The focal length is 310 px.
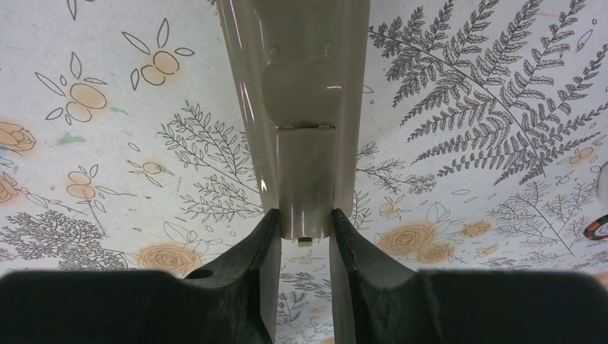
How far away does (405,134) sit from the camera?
161 mm

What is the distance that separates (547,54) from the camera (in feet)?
0.453

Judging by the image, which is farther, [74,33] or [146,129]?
[146,129]

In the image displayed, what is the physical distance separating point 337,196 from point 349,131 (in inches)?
1.42

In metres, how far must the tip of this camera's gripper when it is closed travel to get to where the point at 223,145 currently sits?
0.052

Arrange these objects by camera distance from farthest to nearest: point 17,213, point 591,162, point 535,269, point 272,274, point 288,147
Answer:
point 535,269 → point 591,162 → point 17,213 → point 288,147 → point 272,274

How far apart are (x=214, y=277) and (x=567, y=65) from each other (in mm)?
177

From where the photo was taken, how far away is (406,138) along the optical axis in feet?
0.535

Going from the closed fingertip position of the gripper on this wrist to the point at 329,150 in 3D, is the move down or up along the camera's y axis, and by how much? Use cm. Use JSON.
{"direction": "up", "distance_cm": 2.9}

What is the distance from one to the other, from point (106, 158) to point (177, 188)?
0.036 m

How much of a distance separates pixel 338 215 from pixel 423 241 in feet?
0.466

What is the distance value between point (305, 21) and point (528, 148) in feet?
0.519

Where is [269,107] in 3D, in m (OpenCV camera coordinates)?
(-0.014, -0.025, 0.115)

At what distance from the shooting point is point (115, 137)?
141 millimetres

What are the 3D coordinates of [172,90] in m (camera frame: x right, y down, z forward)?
(-0.056, -0.035, 0.129)

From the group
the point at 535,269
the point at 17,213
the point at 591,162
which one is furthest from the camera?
the point at 535,269

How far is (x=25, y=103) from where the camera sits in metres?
0.125

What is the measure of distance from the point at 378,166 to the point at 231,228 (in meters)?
0.100

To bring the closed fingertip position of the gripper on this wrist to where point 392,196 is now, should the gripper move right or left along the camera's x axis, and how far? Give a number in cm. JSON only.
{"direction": "right", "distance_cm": 5.5}

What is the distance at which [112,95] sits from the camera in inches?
5.00

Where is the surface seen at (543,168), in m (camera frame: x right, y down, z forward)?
(0.150, -0.004, 0.195)

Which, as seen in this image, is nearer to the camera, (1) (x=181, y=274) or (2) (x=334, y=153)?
(2) (x=334, y=153)

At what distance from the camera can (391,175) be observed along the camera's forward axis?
182 millimetres

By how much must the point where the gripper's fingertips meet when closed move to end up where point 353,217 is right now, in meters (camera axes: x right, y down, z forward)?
(0.032, 0.010, 0.057)

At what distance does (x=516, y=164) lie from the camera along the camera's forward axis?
0.189 metres

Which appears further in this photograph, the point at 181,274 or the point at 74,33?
the point at 181,274

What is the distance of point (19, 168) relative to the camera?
0.146 meters
